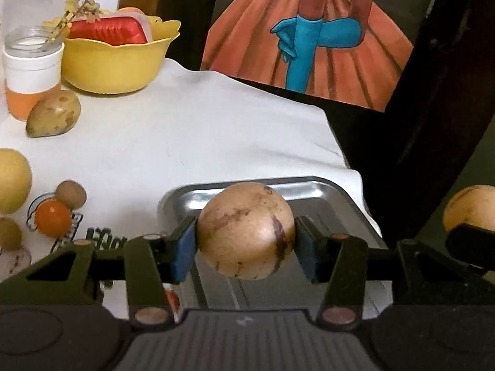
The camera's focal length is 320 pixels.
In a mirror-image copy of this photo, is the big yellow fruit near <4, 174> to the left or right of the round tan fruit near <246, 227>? Right
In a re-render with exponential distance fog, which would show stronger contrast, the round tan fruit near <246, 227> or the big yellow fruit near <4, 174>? The round tan fruit
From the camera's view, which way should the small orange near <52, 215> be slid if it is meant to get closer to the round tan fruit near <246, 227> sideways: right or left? Right
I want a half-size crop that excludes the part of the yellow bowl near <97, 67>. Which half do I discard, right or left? Left
